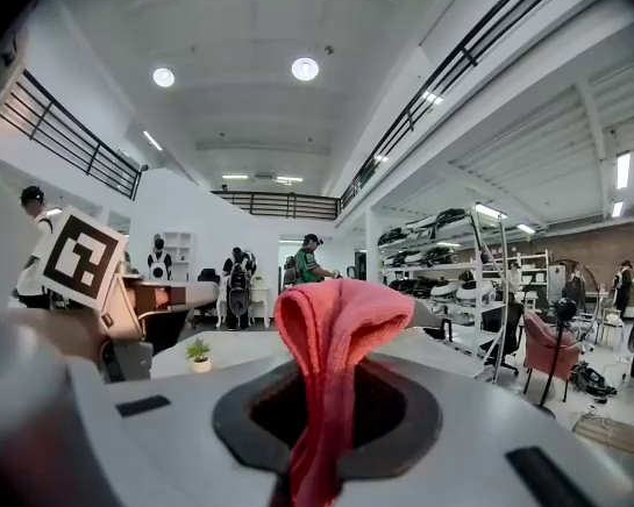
(1) Estimate the camera's range to the pink cloth at (341, 312). [centimeters] Leave out the unit.
Solution: 9
(2) Where along the depth axis is the spot at pixel (259, 156), counting from the camera? [centimeters] Leave out the unit.
Solution: 602
(3) How far away does the spot at pixel (422, 190) sit from the point where this was shot? [centimeters] Leave out the unit.
Solution: 280
(4) Can you measure the pink cloth at (341, 312) to the spot at pixel (259, 156)? [centimeters] Leave out the unit.
Solution: 728
